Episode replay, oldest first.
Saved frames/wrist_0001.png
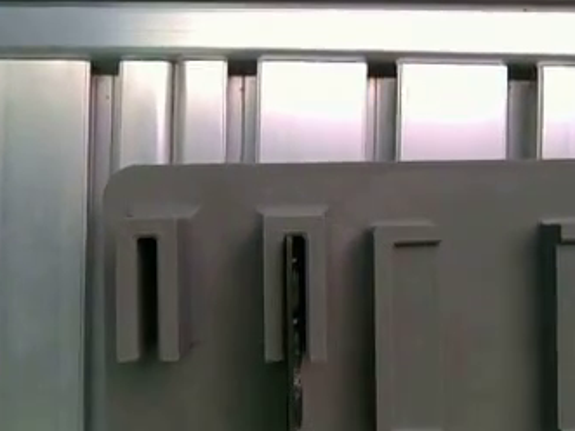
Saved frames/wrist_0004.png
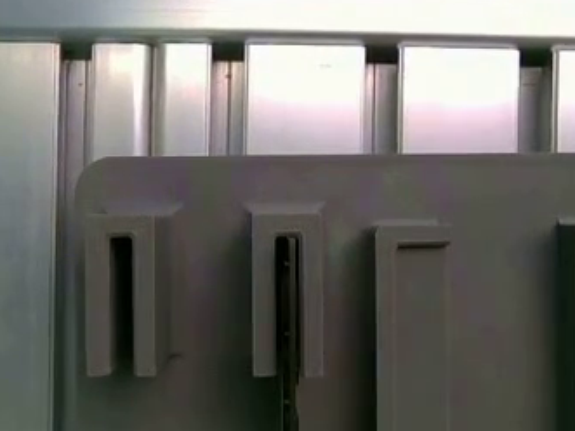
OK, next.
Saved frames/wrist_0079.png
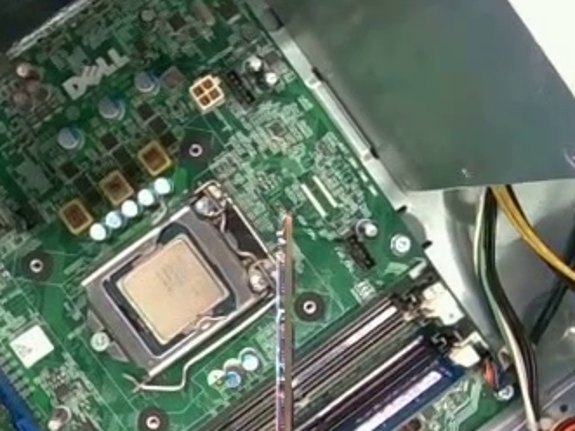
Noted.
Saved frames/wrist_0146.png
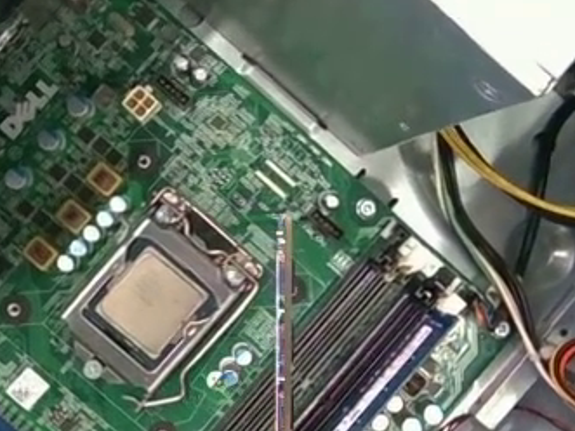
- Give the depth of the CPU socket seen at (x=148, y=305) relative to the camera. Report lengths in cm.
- That's 25.7 cm.
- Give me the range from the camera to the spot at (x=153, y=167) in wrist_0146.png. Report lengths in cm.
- Close to 26.3 cm.
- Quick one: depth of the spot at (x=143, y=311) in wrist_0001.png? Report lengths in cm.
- It's 16.8 cm away.
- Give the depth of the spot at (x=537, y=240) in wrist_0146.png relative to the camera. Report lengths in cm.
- Roughly 29.4 cm.
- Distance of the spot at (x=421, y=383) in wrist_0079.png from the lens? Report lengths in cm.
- It's about 25.6 cm away.
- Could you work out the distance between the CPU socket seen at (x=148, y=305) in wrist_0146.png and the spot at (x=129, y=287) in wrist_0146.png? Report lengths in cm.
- Close to 1.0 cm.
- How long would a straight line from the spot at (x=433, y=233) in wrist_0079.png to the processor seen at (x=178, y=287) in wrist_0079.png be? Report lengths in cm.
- About 10.7 cm.
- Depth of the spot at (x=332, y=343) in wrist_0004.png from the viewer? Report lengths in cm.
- Depth: 17.1 cm.
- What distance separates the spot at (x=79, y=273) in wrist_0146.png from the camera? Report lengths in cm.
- About 26.0 cm from the camera.
